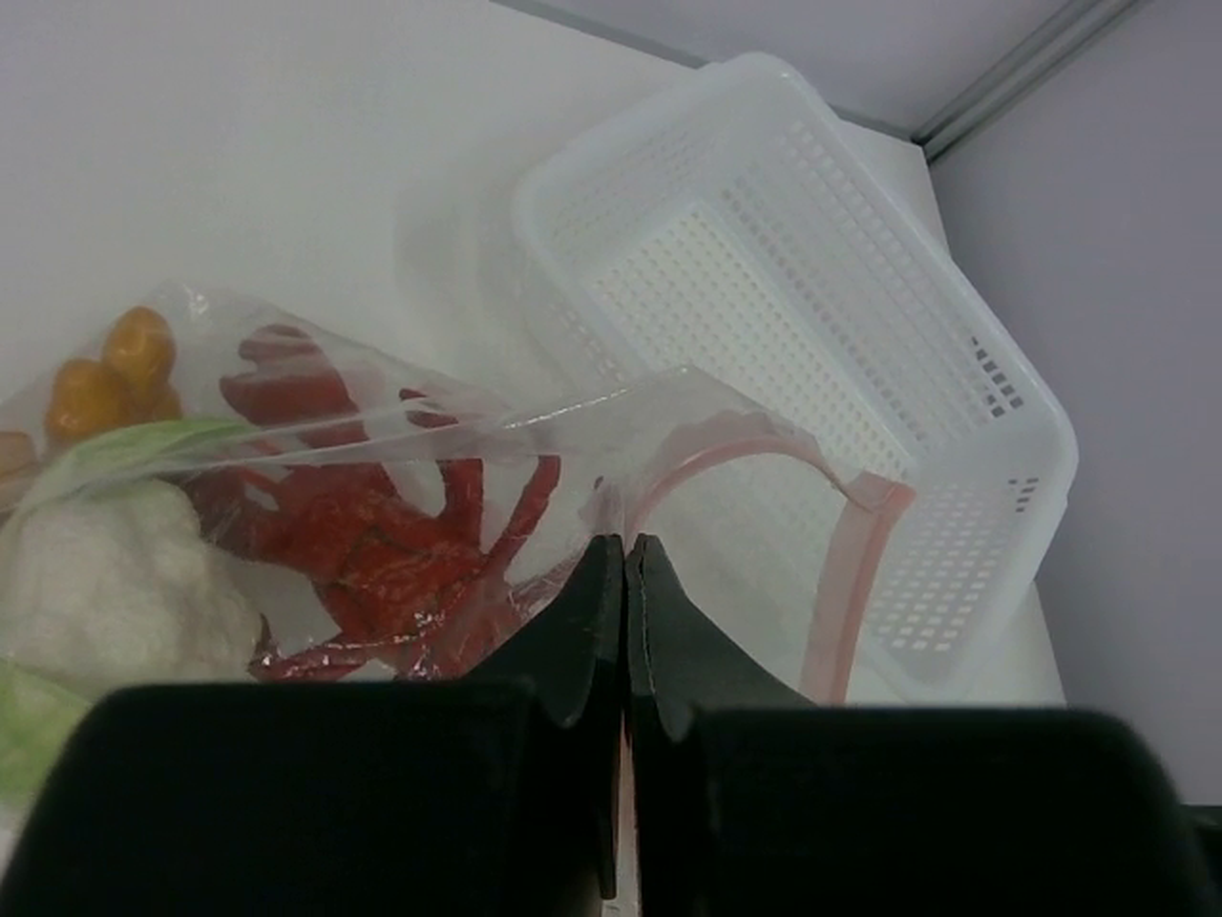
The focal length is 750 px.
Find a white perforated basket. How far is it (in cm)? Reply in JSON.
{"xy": [711, 230], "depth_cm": 54.3}
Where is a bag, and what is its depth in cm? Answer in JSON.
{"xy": [270, 539], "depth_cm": 30.7}
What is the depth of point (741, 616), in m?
0.446
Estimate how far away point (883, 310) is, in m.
0.526
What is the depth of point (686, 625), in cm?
10.0
